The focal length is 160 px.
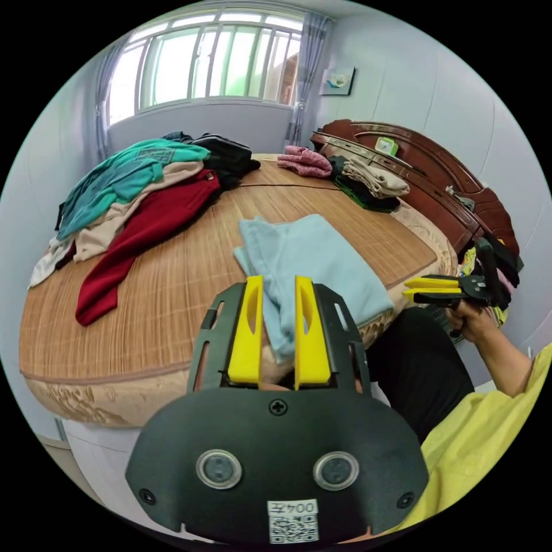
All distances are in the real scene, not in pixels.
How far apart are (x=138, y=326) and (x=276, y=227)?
447 millimetres

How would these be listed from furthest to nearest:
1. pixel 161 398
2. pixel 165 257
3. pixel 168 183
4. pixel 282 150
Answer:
pixel 282 150 → pixel 168 183 → pixel 165 257 → pixel 161 398

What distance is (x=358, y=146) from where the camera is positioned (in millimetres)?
1112

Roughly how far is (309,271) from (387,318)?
0.273m

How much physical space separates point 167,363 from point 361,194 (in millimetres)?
1141

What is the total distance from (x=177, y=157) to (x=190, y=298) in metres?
0.553

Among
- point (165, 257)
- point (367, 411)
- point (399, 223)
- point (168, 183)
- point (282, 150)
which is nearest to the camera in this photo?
point (367, 411)

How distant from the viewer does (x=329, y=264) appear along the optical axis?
391 millimetres

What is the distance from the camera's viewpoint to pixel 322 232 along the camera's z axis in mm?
468

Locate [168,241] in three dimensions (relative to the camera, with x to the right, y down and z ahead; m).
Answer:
(-0.336, -0.121, 0.426)

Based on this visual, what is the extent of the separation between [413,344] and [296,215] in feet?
1.917

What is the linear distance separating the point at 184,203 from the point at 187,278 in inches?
12.01

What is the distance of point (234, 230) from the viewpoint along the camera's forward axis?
1.635 ft

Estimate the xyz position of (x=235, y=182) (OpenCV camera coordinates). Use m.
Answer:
(-0.204, -0.475, 0.687)

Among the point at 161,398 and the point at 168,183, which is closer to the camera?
the point at 161,398

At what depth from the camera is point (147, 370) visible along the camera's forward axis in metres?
0.210

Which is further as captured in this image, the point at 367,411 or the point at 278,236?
the point at 278,236

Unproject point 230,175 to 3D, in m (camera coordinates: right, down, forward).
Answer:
(-0.225, -0.503, 0.659)

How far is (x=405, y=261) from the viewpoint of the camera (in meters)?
0.534

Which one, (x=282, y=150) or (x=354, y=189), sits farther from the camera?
(x=282, y=150)

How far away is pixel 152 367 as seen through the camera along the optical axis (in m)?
0.217

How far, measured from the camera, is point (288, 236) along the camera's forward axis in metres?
0.441

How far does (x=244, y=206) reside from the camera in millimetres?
608
